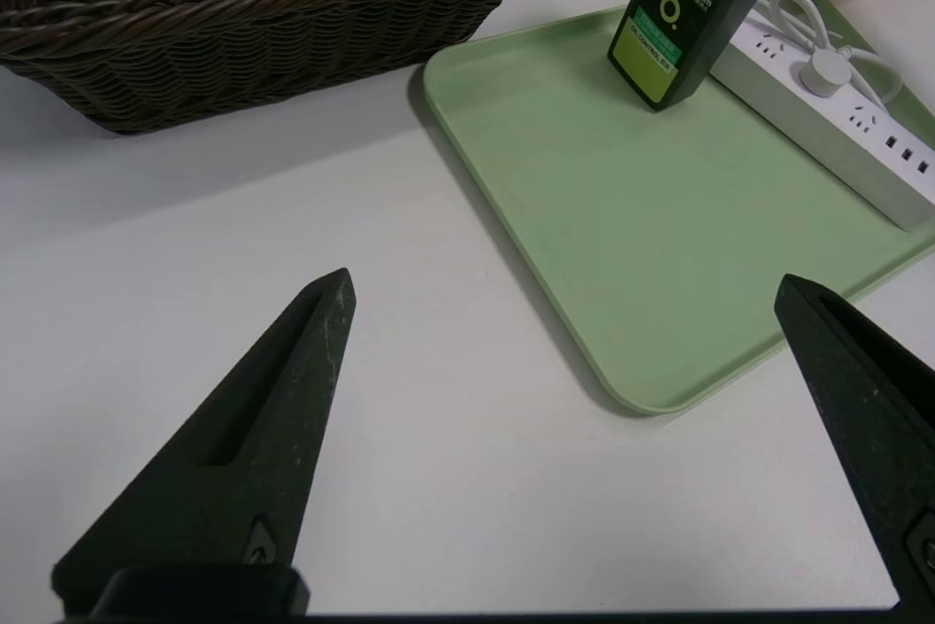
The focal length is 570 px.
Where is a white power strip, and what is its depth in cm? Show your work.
Position in the image: (895, 171)
Edge pixels: (813, 156), (861, 94)
Size in pixels = sqrt((861 - 813)^2 + (156 - 94)^2) = 78 px
Real size: about 5.6 cm
Distance from the camera = focal length * real size / size in pixels = 570 * 5.6 / 78 = 40.9 cm
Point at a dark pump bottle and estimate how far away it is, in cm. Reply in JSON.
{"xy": [683, 20], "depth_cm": 34.3}
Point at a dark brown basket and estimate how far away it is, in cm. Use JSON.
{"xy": [159, 56], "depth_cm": 25.5}
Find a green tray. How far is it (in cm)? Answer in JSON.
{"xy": [667, 206], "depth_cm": 36.9}
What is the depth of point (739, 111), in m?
0.421
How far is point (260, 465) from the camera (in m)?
0.075
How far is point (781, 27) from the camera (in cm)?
41.2
